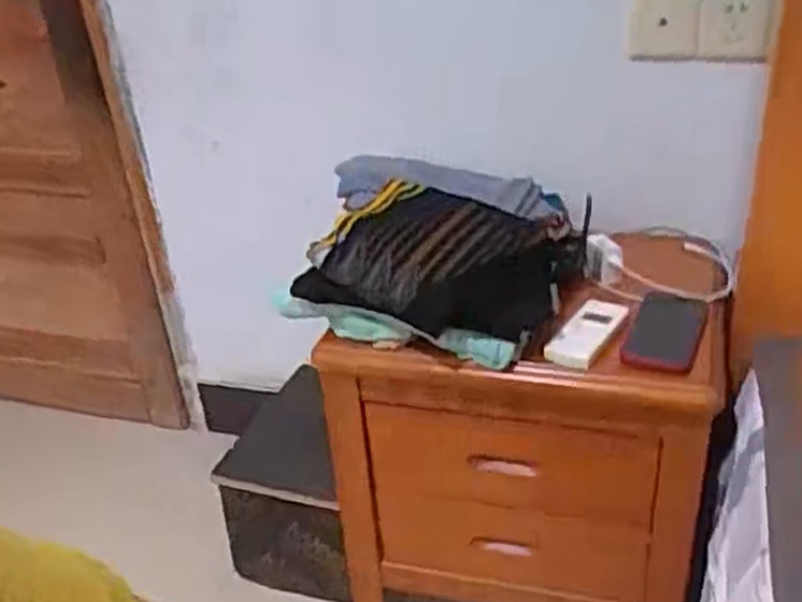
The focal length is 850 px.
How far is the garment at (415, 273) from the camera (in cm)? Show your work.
Opposite edges: (326, 251), (554, 313)
Physical size ~ 28.2 cm
Apparent size = sqrt((554 - 326)**2 + (313 - 251)**2) = 236 px
Depth = focal length * physical size / apparent size = 850 * 28.2 / 236 = 101.6 cm
